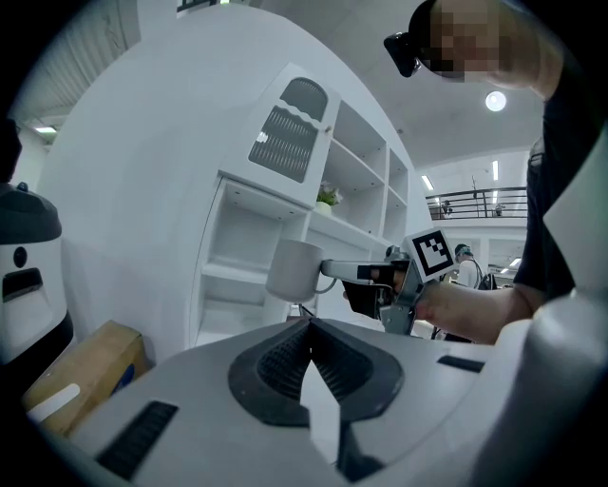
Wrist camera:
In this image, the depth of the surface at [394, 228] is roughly 86 cm.
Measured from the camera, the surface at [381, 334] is 8 cm away.
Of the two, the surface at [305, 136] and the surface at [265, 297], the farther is the surface at [265, 297].
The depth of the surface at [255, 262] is 61 cm.
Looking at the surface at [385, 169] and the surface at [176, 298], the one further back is the surface at [385, 169].
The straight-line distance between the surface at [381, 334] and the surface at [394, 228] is 97 cm.
